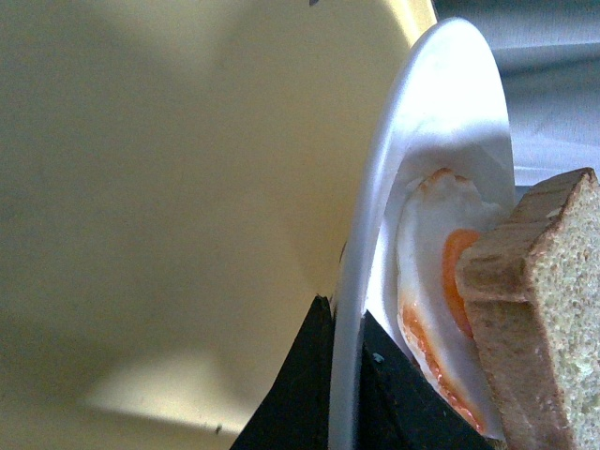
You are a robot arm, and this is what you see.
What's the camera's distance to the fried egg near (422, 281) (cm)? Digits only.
12.6
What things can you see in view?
A white plate with a fried egg and a slice of bread, dark gripper fingers, a plain tan surface and a grey area at the top right.
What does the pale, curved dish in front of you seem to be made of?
Smooth white plastic or ceramic.
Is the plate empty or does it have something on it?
It has food on it.
